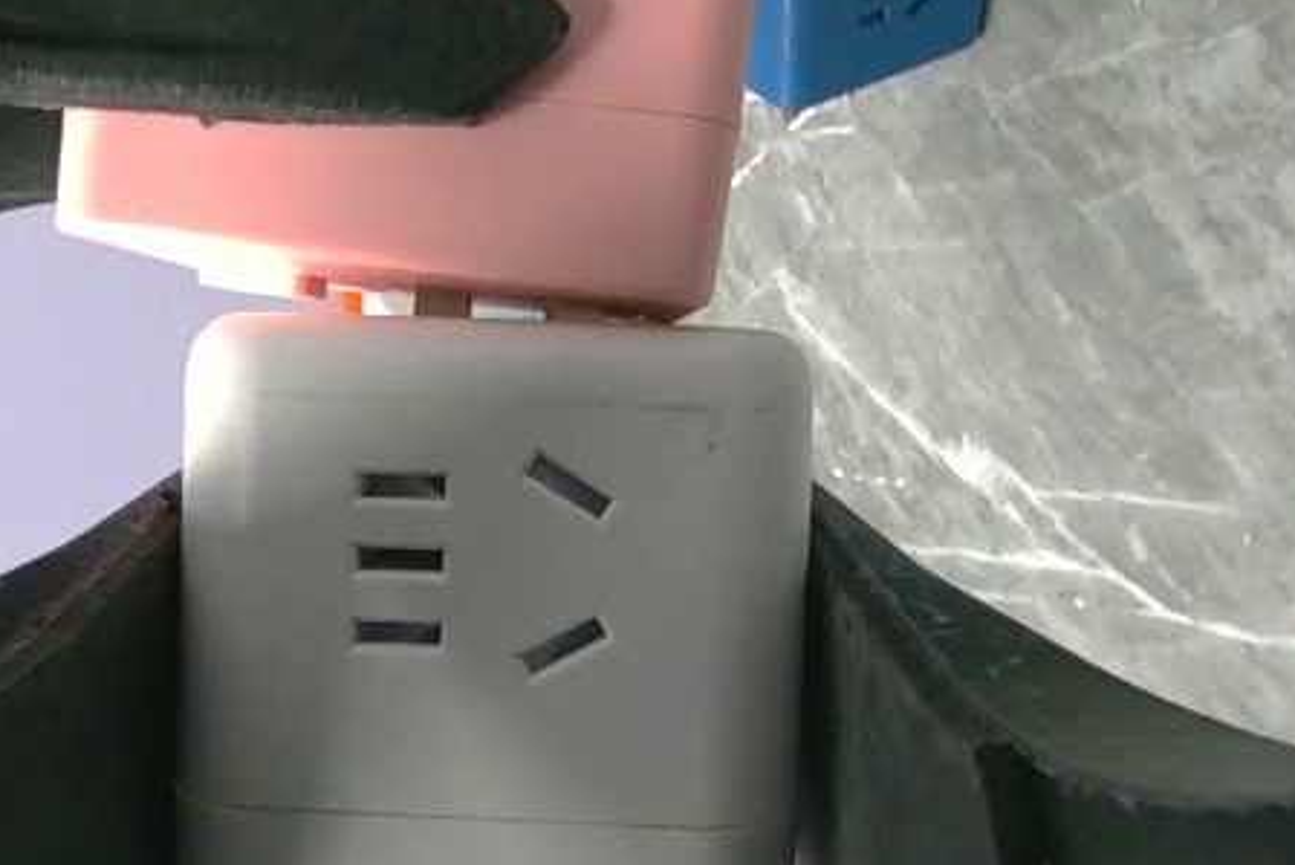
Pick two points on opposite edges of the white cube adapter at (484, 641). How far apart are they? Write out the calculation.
Real size ≈ 5.4 cm
Edges: (182, 630), (800, 654)
Apparent size = sqrt((800 - 182)^2 + (654 - 630)^2) = 618 px
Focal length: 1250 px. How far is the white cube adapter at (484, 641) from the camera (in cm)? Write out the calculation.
Distance from the camera = focal length * real size / apparent size = 1250 * 5.4 / 618 = 10.9 cm
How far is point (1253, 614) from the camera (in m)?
0.279
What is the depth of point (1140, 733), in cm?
7.5
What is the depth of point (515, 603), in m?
0.107
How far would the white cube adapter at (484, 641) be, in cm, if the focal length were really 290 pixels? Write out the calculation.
Distance from the camera = focal length * real size / apparent size = 290 * 5.4 / 618 = 2.5 cm
